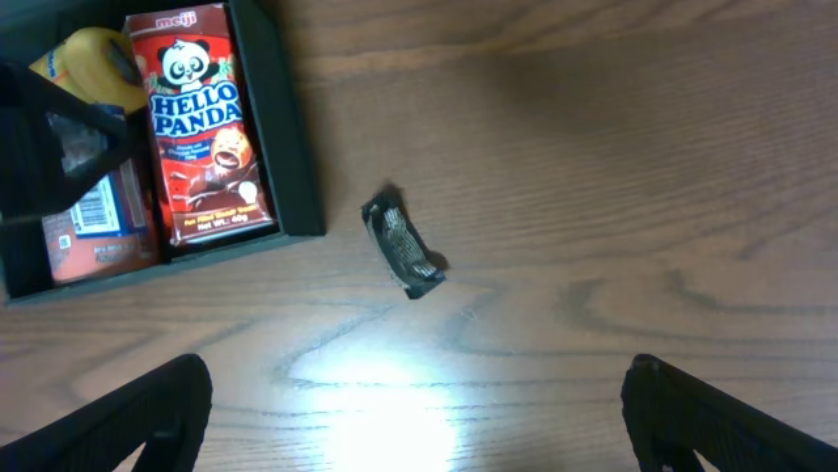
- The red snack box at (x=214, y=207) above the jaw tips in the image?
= yes
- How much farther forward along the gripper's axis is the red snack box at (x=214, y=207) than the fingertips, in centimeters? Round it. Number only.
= 17
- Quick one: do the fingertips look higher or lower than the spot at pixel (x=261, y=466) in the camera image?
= higher
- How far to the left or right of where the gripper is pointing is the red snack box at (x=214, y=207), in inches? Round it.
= 5 left
